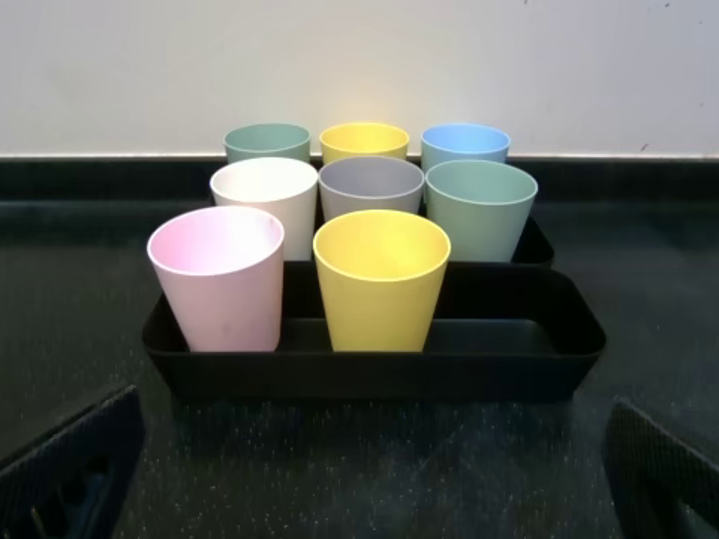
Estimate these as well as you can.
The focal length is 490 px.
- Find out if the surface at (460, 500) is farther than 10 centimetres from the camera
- yes
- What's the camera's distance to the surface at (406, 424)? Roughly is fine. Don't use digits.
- twenty-eight centimetres
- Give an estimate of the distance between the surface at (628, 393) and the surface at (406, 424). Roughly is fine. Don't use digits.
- fourteen centimetres
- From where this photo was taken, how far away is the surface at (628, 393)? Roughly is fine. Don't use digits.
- thirty centimetres
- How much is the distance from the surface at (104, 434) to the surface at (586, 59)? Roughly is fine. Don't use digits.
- forty-nine centimetres
